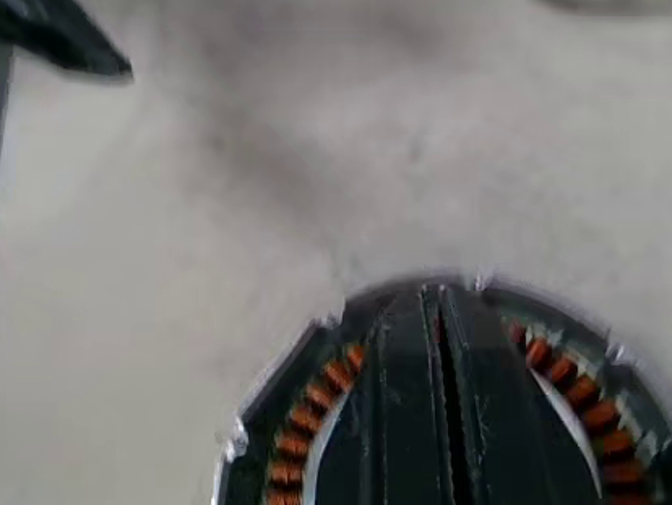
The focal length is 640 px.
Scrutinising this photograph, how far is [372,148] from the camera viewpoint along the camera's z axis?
21.0 cm

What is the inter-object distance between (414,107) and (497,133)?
0.031 m

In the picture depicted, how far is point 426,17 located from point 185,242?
0.409 feet

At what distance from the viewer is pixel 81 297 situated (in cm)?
20.2

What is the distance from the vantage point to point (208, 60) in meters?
0.253

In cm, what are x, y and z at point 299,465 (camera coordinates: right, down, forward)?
(-0.8, 4.4, 13.8)

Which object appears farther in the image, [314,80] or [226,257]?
[314,80]

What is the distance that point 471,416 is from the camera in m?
0.069

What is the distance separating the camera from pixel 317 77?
235mm

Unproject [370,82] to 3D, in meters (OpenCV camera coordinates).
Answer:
(0.012, -0.061, 0.227)

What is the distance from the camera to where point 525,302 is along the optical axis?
5.60 inches

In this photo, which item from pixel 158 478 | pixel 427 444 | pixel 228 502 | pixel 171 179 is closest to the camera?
pixel 427 444

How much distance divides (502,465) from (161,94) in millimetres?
218

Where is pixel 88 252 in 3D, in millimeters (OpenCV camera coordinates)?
(-80, 0, 211)

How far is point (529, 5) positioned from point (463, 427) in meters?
0.206

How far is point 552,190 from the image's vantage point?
18.5 centimetres

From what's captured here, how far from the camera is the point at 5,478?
175 mm

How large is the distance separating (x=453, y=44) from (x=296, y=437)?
15.4 cm

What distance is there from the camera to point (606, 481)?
0.123 metres

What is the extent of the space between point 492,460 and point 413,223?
12.9 cm

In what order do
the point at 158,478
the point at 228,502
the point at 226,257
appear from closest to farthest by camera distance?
the point at 228,502 → the point at 158,478 → the point at 226,257

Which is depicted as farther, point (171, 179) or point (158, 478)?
point (171, 179)
